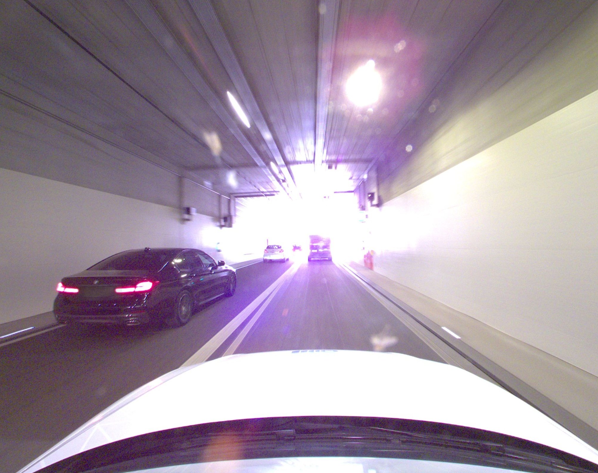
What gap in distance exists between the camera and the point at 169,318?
503 centimetres

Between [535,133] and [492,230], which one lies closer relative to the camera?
[535,133]

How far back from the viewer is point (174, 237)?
12511 millimetres

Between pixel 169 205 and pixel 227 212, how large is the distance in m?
7.64

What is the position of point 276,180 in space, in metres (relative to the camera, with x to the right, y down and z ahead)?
(-1.24, -2.99, 15.80)

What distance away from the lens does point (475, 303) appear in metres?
5.24

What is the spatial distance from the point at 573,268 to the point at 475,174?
2.40m

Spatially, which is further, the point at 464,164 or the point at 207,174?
the point at 207,174

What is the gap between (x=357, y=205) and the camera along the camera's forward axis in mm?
19091

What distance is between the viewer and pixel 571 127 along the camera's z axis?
125 inches

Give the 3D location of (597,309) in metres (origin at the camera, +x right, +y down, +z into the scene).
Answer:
(3.18, 0.77, 2.93)

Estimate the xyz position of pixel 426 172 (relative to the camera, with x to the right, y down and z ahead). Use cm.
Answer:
(328, -162, 732)

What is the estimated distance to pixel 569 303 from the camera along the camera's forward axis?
10.7 ft

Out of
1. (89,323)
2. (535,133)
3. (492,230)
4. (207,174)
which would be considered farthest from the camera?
(207,174)

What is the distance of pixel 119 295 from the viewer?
13.5 ft

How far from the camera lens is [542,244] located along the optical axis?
3.63m

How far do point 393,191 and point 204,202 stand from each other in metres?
10.2

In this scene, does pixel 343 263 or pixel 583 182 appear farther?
pixel 343 263

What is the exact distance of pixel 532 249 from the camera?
12.5ft

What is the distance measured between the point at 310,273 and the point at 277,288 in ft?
14.9

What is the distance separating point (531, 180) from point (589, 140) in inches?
34.5

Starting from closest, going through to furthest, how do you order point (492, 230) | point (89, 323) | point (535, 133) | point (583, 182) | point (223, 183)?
1. point (583, 182)
2. point (535, 133)
3. point (89, 323)
4. point (492, 230)
5. point (223, 183)

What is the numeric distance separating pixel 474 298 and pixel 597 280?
2.48 meters
